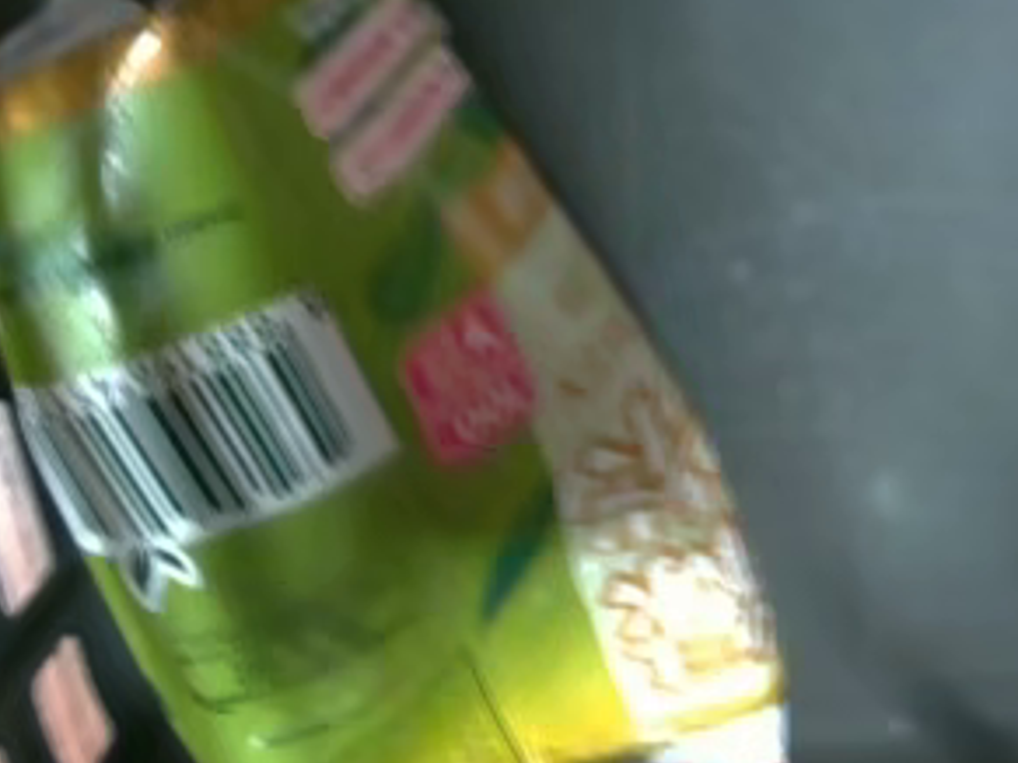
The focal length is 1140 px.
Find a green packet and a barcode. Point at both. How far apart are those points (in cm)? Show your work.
Green packet: pixel (376, 449), depth ≈ 10.8 cm
Barcode: pixel (211, 432), depth ≈ 10.1 cm
Gap in the image plane ≈ 1.4 cm
Depth gap = 10.8 - 10.1 = 0.7 cm
Distance = √(gap in the image plane² + depth gap²) = √(1.4² + 0.7²) = 1.6 cm
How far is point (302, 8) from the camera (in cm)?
10.1
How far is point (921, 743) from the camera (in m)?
0.17
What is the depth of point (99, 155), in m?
0.09
